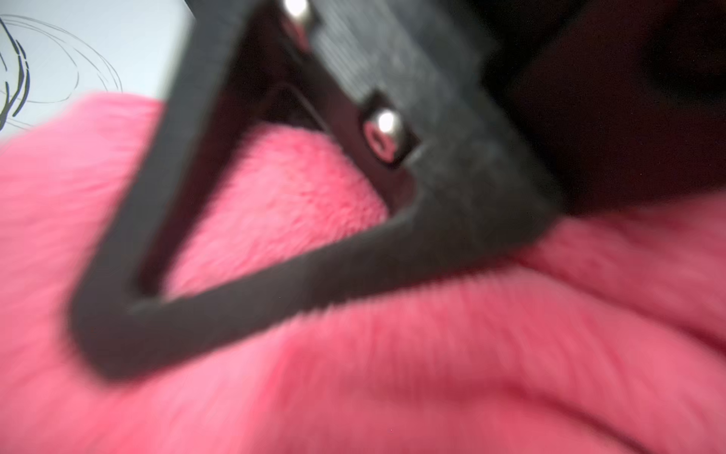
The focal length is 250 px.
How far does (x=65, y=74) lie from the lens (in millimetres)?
473

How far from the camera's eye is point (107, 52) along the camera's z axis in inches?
20.73

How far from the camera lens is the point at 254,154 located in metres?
0.06

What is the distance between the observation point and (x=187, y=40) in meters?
0.05

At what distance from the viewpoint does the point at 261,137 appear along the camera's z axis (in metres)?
0.06

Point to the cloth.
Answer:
[432,374]

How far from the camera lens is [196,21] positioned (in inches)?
2.04

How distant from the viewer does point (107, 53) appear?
526mm
